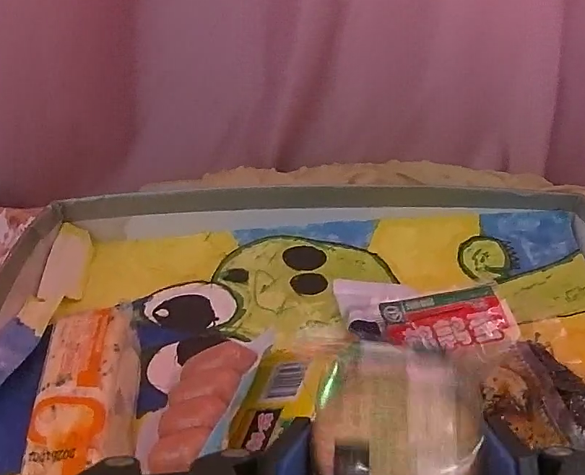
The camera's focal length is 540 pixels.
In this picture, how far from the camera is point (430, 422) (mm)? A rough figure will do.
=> 126
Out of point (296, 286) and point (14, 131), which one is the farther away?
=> point (14, 131)
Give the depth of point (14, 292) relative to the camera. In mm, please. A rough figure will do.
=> 264
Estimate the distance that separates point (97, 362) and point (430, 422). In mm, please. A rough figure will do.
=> 140
